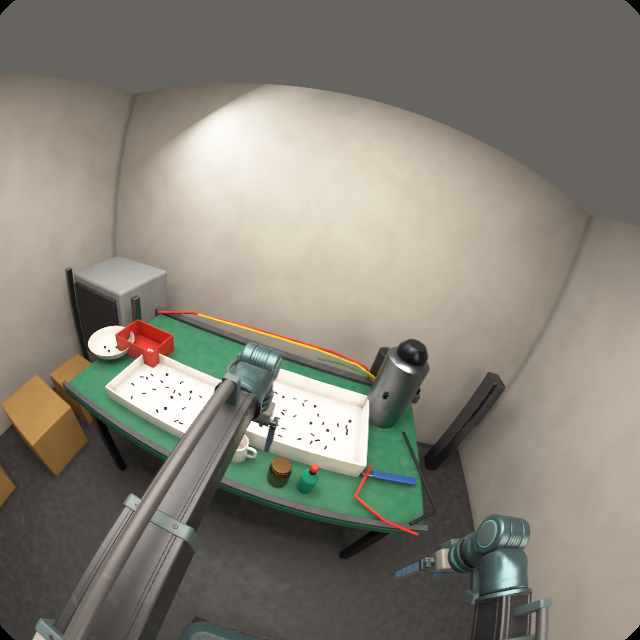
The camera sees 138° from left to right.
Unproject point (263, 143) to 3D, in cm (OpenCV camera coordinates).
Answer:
(-33.3, -103.9, 130.8)

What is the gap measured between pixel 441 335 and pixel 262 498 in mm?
1426

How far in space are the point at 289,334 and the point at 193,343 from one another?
0.683m

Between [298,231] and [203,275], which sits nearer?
[298,231]

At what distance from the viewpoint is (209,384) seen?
43.33 inches

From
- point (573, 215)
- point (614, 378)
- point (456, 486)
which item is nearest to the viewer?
point (614, 378)

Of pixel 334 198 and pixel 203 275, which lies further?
pixel 203 275

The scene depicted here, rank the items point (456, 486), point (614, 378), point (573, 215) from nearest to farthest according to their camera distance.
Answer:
1. point (614, 378)
2. point (573, 215)
3. point (456, 486)

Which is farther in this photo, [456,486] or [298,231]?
[456,486]

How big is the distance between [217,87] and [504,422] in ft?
10.166

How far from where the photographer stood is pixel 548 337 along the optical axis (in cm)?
138.8

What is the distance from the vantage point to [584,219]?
1075 mm

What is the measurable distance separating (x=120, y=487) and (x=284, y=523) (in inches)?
40.11

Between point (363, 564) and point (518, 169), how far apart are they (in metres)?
2.489

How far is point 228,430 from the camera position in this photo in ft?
0.955

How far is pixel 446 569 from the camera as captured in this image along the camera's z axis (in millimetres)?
258

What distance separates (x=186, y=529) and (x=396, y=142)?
64.73 inches

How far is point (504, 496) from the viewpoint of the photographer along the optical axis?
122.5 centimetres

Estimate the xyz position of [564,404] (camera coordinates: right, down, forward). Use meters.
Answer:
(1.472, 0.509, 1.066)

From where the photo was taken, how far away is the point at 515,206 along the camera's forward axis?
1.194m

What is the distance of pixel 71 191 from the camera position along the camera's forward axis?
3.679ft

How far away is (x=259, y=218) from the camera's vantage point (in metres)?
1.513

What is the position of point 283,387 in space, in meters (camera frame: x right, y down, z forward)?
(-0.173, 0.321, 1.232)
